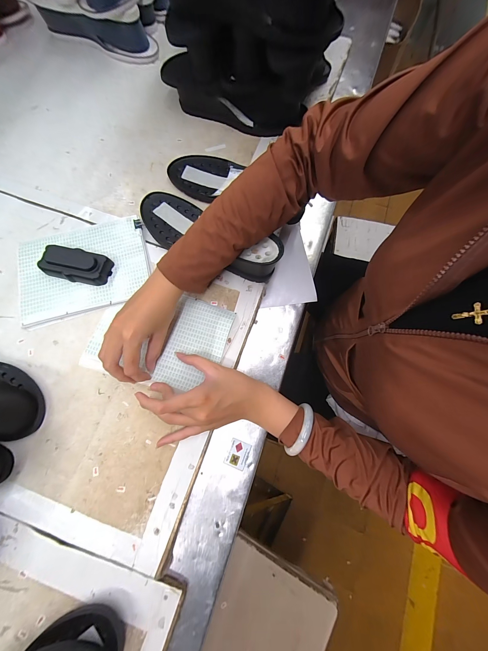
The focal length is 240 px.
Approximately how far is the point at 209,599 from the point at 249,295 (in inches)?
16.40

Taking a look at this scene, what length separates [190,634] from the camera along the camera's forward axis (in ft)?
0.999

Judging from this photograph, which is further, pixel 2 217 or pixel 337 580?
pixel 337 580

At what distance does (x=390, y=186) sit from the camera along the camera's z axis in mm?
273

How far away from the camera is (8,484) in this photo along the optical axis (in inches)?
12.79

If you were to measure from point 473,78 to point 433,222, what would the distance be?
0.309 feet

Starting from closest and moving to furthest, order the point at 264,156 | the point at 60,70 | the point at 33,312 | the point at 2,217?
the point at 264,156
the point at 33,312
the point at 2,217
the point at 60,70

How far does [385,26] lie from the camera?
0.624 metres

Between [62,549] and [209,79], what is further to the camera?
[209,79]

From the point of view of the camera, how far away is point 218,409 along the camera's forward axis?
0.306 m

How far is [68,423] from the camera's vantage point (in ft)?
1.135

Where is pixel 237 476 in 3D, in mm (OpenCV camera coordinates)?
(-9, 219, 351)

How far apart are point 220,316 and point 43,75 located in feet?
2.150

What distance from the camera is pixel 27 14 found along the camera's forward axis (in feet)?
1.860

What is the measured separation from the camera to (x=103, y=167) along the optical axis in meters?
0.466

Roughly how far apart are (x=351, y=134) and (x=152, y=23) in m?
0.658

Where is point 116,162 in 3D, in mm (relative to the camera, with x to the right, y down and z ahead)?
(-246, -313, 467)

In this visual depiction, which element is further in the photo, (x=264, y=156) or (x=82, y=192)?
(x=82, y=192)

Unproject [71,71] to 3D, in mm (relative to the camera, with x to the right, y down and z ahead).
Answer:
(-376, -553, 528)

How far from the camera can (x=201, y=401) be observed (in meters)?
0.299

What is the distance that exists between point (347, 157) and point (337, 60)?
0.494 m

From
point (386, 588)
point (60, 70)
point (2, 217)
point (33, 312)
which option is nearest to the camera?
point (33, 312)

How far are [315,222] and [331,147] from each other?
0.204 meters
